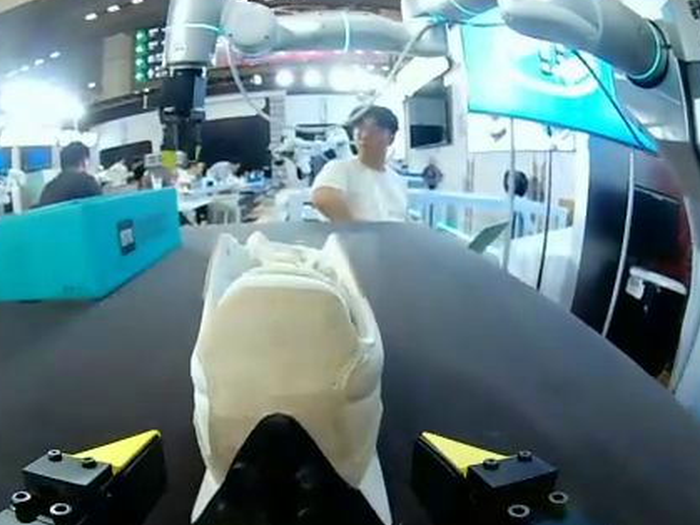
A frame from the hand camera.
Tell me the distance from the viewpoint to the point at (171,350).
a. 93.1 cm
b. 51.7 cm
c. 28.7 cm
c
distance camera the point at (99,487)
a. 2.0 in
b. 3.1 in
a
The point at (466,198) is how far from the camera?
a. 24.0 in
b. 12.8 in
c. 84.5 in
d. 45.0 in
c
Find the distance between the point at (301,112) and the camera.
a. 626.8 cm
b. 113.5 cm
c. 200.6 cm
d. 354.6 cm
a
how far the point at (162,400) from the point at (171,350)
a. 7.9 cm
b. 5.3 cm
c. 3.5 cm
a
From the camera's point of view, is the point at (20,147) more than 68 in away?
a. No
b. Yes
b
